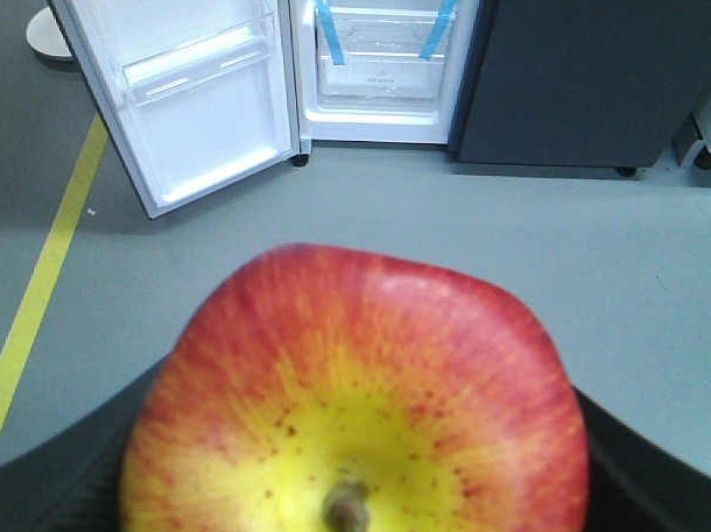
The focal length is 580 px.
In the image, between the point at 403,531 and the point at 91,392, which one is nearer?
the point at 403,531

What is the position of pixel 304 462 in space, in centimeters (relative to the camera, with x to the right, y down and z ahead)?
(-0.7, 2.8, 8.2)

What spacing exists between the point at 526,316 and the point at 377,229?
123.3cm

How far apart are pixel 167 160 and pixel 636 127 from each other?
3.328 feet

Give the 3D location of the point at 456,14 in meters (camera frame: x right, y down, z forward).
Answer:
(0.208, -0.521, 1.178)

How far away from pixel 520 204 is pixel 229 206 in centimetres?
69.3

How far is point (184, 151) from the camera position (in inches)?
46.27

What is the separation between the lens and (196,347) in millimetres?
87

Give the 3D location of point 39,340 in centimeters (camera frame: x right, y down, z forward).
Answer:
(-63.3, 14.9, 116.3)

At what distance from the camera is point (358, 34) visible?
1.225 m

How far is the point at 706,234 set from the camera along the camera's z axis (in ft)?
4.390

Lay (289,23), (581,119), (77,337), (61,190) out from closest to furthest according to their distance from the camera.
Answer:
(289,23), (77,337), (581,119), (61,190)

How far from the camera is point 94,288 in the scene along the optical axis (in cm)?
122.8

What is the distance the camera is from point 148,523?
0.258 ft

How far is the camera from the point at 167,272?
1252 mm

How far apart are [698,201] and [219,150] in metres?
1.137

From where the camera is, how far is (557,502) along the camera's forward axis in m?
0.081

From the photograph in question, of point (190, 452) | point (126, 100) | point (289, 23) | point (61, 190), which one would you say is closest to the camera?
point (190, 452)

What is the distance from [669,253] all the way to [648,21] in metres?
0.524

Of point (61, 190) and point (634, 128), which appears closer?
point (634, 128)

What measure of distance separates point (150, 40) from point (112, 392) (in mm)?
673

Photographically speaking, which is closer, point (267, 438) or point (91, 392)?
point (267, 438)

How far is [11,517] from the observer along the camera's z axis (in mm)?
67
